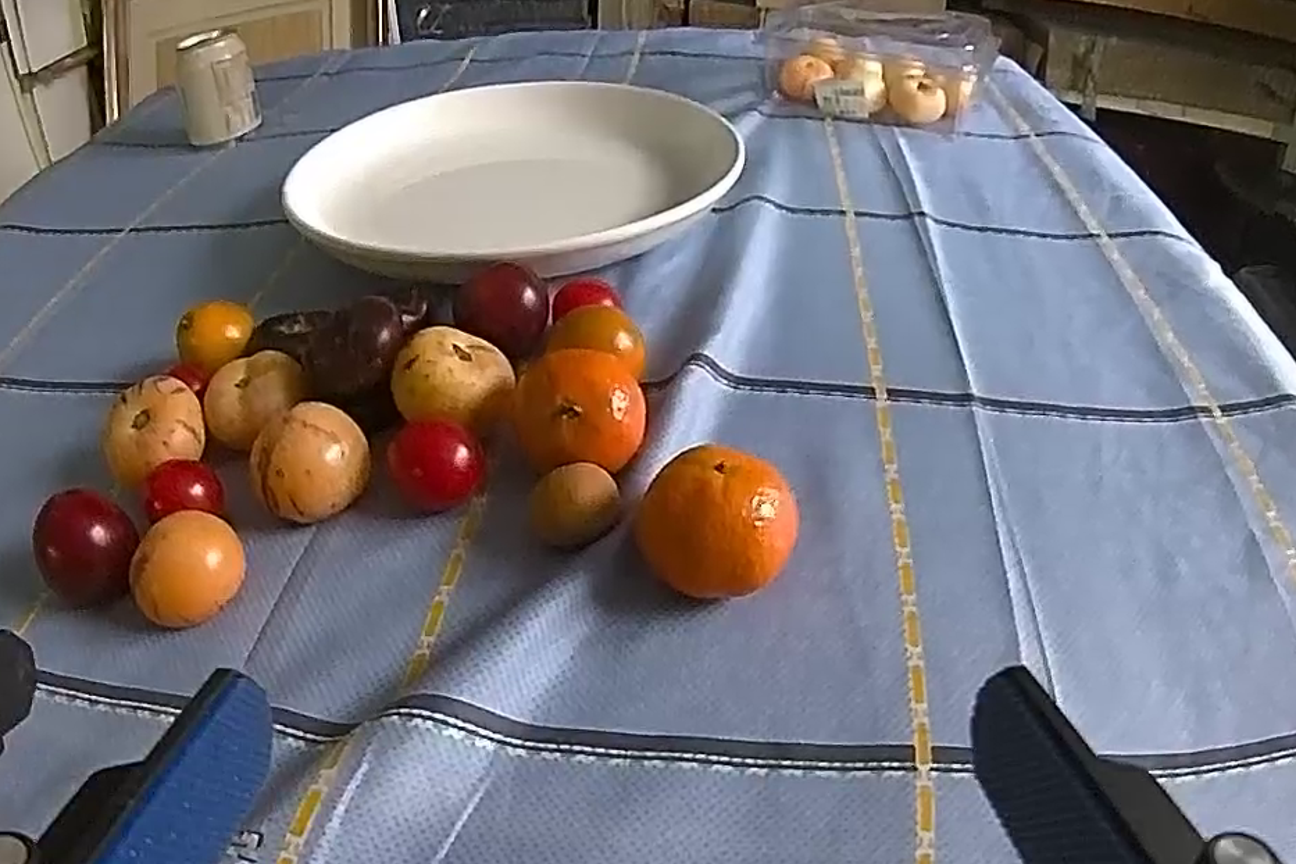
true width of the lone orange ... 0.048 m.
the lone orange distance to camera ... 0.245 m.
